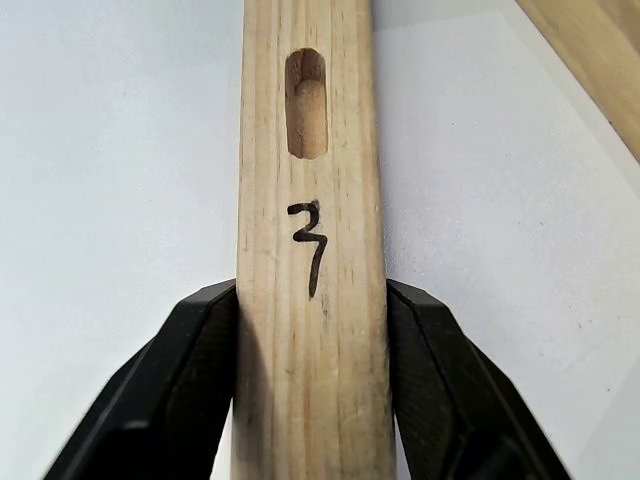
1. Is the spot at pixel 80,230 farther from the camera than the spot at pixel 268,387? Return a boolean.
true
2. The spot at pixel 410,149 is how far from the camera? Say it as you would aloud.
twelve centimetres
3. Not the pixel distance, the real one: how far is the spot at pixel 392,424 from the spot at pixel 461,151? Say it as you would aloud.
ten centimetres
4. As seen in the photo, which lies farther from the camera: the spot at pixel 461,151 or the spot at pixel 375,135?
the spot at pixel 461,151
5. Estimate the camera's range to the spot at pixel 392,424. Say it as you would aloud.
eight centimetres
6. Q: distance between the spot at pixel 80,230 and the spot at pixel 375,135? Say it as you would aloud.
eleven centimetres
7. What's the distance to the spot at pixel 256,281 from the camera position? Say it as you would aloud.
eight centimetres
